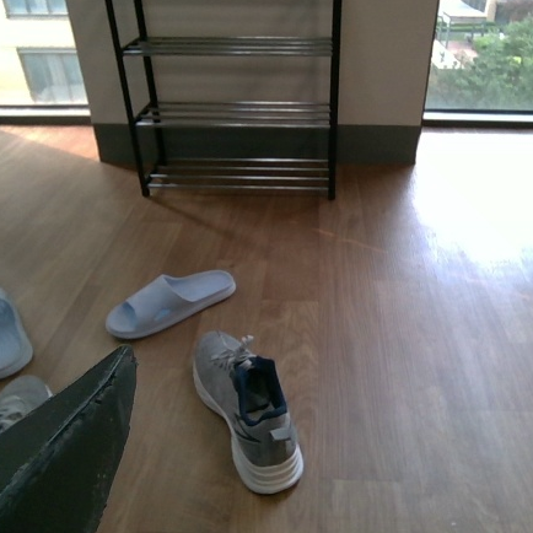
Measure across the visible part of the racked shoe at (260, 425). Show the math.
Real size ≈ 24.0 cm
Edge pixels: (213, 332), (290, 485)
Size in pixels = sqrt((290 - 213)^2 + (485 - 332)^2) = 171 px
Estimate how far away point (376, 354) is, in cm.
80.9
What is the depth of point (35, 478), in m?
0.066
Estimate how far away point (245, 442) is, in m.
0.586
